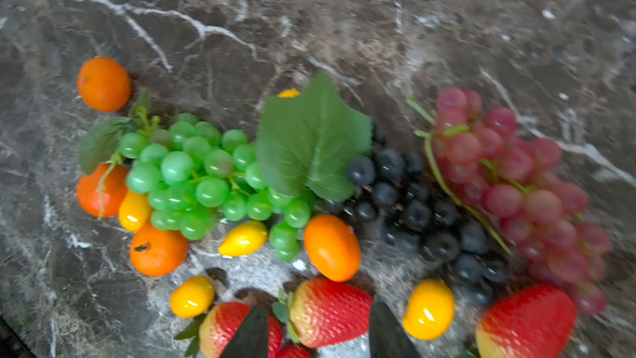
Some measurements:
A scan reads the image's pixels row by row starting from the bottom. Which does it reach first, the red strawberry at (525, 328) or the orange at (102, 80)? the red strawberry
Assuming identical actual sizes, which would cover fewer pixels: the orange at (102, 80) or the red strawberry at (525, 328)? the orange
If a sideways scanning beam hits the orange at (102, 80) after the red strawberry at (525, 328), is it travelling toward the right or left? left
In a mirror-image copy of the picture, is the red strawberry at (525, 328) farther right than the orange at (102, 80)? no
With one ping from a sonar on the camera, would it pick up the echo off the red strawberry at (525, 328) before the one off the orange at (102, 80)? yes
